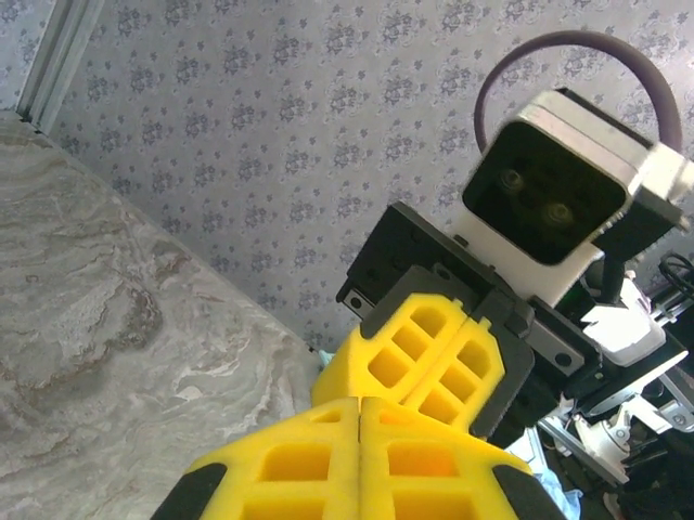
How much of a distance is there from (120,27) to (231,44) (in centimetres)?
19.1

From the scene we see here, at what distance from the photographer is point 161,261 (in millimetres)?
674

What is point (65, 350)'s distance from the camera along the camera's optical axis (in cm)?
47.4

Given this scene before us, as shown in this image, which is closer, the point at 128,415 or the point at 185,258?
the point at 128,415

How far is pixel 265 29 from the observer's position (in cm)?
65.6

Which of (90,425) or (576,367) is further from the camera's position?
(90,425)

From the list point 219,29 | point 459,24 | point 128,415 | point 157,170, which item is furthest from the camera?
point 157,170

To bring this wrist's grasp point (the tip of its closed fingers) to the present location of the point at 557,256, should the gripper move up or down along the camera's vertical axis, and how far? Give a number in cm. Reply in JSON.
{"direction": "up", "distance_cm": 3.7}

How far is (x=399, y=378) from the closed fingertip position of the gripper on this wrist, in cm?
4.0

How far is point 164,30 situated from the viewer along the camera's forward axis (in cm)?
68.0

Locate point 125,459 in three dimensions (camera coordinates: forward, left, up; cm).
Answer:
(43.4, 23.4, -20.6)

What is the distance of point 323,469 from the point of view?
7.0 centimetres

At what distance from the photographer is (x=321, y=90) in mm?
676

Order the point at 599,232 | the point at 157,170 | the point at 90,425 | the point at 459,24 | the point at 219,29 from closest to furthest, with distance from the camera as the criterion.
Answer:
the point at 599,232
the point at 90,425
the point at 459,24
the point at 219,29
the point at 157,170

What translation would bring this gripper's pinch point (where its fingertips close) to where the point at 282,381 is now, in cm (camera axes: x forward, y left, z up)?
(57.0, 11.0, -15.4)

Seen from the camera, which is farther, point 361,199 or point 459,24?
point 361,199

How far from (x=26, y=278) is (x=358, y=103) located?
513 millimetres

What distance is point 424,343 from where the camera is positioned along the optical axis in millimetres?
135

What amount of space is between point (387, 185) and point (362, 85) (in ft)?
0.537

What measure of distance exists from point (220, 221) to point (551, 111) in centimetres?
73.1

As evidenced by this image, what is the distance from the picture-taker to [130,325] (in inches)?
21.78

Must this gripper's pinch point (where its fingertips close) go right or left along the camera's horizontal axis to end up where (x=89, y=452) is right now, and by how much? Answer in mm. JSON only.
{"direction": "left", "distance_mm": 262}

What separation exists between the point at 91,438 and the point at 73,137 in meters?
0.591

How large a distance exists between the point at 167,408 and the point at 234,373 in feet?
0.395

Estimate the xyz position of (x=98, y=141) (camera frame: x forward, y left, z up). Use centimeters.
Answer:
(77.0, 46.5, 21.8)

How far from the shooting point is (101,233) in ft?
2.080

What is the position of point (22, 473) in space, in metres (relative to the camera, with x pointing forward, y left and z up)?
(0.372, 0.292, -0.189)
